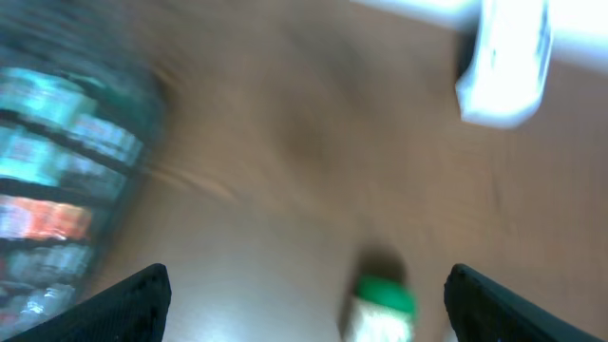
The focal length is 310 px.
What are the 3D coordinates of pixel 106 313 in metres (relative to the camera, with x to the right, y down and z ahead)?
(-0.043, 0.031, 0.066)

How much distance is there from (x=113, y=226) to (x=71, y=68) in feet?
0.67

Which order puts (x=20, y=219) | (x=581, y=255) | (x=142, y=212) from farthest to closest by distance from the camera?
(x=581, y=255), (x=142, y=212), (x=20, y=219)

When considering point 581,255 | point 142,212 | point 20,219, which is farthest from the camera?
point 581,255

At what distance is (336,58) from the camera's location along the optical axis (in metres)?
0.47

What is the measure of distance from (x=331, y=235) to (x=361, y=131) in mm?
152

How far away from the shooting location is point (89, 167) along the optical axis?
1.120 feet

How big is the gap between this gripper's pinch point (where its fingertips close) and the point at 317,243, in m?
0.30

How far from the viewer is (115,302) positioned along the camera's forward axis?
69mm

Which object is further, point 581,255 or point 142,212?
point 581,255

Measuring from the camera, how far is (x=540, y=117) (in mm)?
479

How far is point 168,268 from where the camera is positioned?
0.37 metres

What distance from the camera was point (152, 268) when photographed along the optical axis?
88 mm

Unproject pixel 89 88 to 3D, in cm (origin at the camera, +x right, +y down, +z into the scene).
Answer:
(-26.1, -10.0, 36.9)

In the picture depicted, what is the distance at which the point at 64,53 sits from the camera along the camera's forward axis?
37.8 centimetres

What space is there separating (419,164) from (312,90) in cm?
18.7

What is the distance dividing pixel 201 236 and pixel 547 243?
47.0 centimetres

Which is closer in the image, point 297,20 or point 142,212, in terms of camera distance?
point 142,212

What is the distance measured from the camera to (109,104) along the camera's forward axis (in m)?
0.37

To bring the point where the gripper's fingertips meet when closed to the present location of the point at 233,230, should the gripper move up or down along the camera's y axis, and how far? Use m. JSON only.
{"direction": "down", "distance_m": 0.040}

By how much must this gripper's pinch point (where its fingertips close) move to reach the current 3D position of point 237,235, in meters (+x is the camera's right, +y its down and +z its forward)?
(-0.086, 0.046, 0.290)

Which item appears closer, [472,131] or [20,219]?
[20,219]

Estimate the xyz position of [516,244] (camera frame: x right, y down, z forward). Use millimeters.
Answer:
(290, 101, 422)

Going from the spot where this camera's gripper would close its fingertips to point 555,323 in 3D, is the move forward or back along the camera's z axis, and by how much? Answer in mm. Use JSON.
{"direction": "back", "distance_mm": 35}

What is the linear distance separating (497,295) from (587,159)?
55.7cm

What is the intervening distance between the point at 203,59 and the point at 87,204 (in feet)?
0.80

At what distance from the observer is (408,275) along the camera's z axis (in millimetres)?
395
